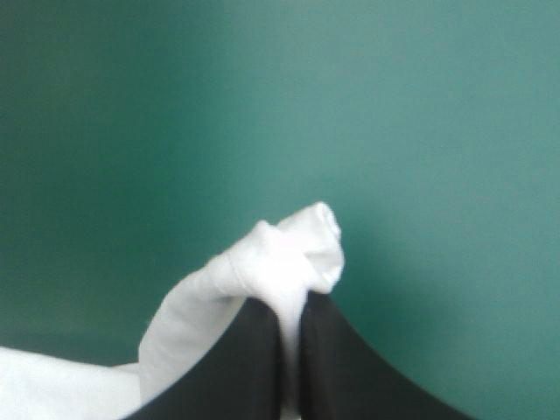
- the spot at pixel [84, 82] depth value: 0.211 metres
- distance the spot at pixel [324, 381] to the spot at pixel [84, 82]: 0.193 metres
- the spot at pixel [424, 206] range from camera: 0.185 metres
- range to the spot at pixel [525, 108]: 0.182 metres
